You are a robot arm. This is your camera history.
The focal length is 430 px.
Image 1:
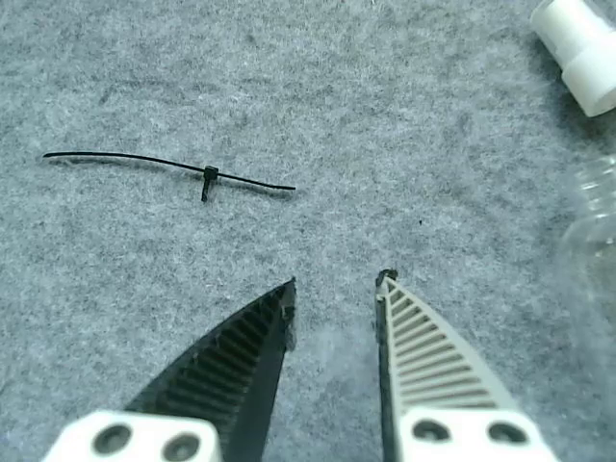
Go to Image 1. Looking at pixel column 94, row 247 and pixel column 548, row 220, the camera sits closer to pixel column 548, row 220.
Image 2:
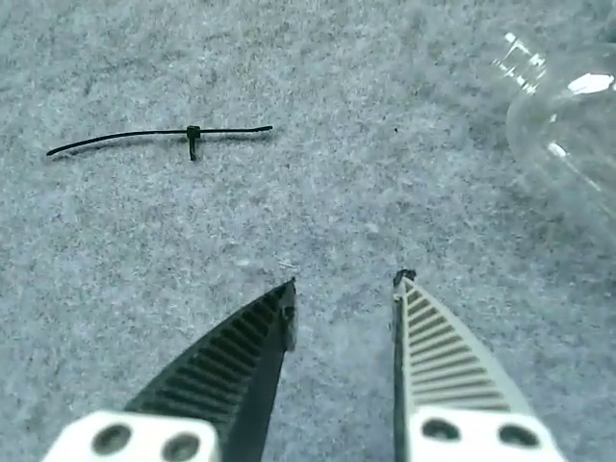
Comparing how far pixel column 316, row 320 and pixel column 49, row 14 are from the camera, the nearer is pixel column 316, row 320.
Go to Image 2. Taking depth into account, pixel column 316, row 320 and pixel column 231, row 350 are 0.066 meters apart.
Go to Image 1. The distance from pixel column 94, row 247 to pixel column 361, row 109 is 0.121 meters.
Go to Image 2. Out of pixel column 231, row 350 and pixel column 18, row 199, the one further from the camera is pixel column 18, row 199.
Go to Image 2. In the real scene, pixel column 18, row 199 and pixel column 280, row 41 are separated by 0.144 meters, point to point.
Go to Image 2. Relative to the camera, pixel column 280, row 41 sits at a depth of 0.174 meters.
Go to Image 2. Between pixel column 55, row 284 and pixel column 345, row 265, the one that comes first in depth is pixel column 345, row 265.
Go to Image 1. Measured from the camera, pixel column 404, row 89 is 0.165 meters away.
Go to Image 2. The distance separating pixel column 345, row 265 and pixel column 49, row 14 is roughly 0.184 meters.
